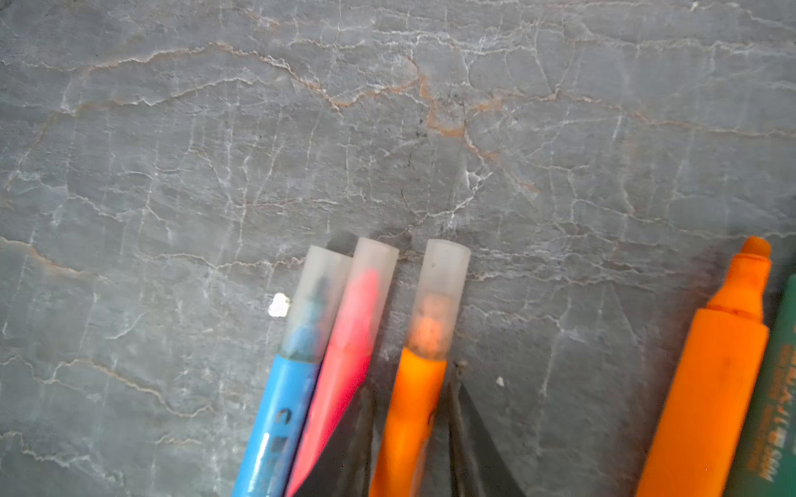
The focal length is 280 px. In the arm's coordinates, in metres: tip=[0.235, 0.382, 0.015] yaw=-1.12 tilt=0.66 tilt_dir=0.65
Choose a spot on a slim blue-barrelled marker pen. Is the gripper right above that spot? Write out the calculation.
Slim blue-barrelled marker pen: at (263, 473)
Going straight down, the gripper lands at: (405, 399)
Gap right in the picture: about -0.046 m
Gap up in the picture: about -0.021 m
Picture right, in the arm's axes = (cos(yaw), sin(yaw)) = (cos(-1.12), sin(-1.12)) = (0.436, -0.900)
Picture up, in the arm's axes = (-sin(yaw), cos(yaw)) = (0.900, 0.436)
Move = gap right * picture right + gap up * picture up = -0.046 * (0.436, -0.900) + (-0.021) * (0.900, 0.436) = (-0.039, 0.032) m
New position = tip + move = (0.235, 0.382) + (-0.039, 0.032) = (0.196, 0.414) m
Distance to move = sqrt((-0.039)^2 + 0.032^2) = 0.050 m
Lined up (within 0.02 m)? 0.050 >= 0.02, so no
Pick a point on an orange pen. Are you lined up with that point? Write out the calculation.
Orange pen: at (443, 271)
Going straight down, the gripper lands at: (405, 399)
Gap right in the picture: about 0.014 m
Gap up in the picture: about 0.039 m
Picture right, in the arm's axes = (cos(yaw), sin(yaw)) = (cos(-1.12), sin(-1.12)) = (0.436, -0.900)
Picture up, in the arm's axes = (-sin(yaw), cos(yaw)) = (0.900, 0.436)
Move = gap right * picture right + gap up * picture up = 0.014 * (0.436, -0.900) + 0.039 * (0.900, 0.436) = (0.041, 0.004) m
New position = tip + move = (0.235, 0.382) + (0.041, 0.004) = (0.276, 0.386) m
Distance to move = sqrt(0.041^2 + 0.004^2) = 0.041 m
Lined up (within 0.02 m)? 0.041 >= 0.02, so no
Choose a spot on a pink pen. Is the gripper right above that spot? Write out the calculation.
Pink pen: at (346, 359)
Going straight down, the gripper lands at: (405, 399)
Gap right in the picture: about -0.018 m
Gap up in the picture: about 0.012 m
Picture right, in the arm's axes = (cos(yaw), sin(yaw)) = (cos(-1.12), sin(-1.12)) = (0.436, -0.900)
Picture up, in the arm's axes = (-sin(yaw), cos(yaw)) = (0.900, 0.436)
Move = gap right * picture right + gap up * picture up = -0.018 * (0.436, -0.900) + 0.012 * (0.900, 0.436) = (0.003, 0.021) m
New position = tip + move = (0.235, 0.382) + (0.003, 0.021) = (0.238, 0.403) m
Distance to move = sqrt(0.003^2 + 0.021^2) = 0.021 m
Lined up (within 0.02 m)? 0.021 >= 0.02, so no
